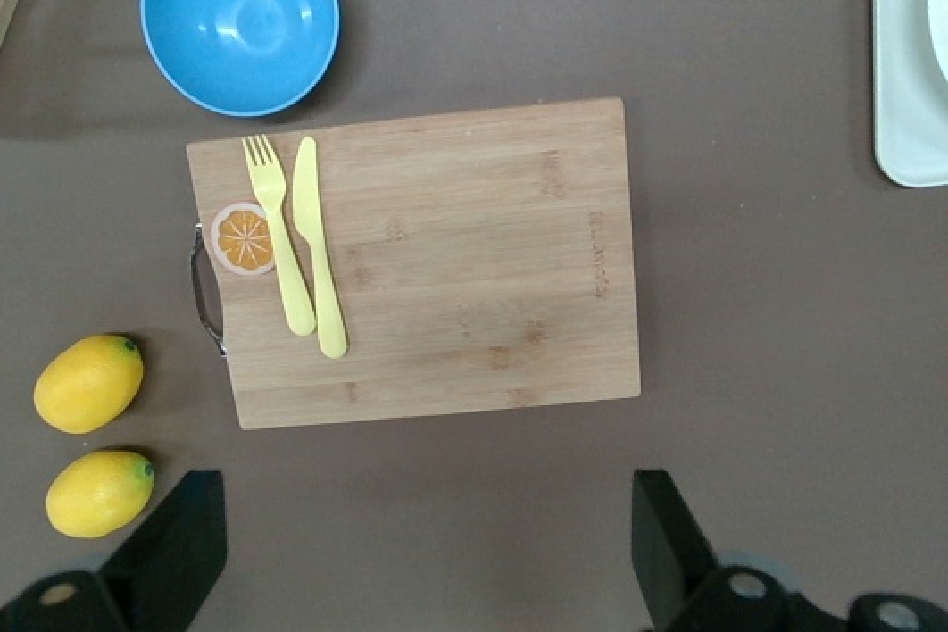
**Question:** Is the cutting board at [477, 225] to the gripper's left or to its right?
**Answer:** Right!

**Question:** Is the separation between the orange at [240, 232] and the tool tip below 180 mm? Reply YES or NO.
**Answer:** NO

**Question:** Compute the left/right, up/down and forward/back components of the move to the fork at [263, 163], in the hand frame. (in millimetres)
**Answer:** Estimate: 149 mm left, 76 mm up and 365 mm forward.

**Question:** What's the approach distance from the fingertips to the cutting board at [477, 225]? (in millimetres)
**Answer:** Roughly 370 mm.

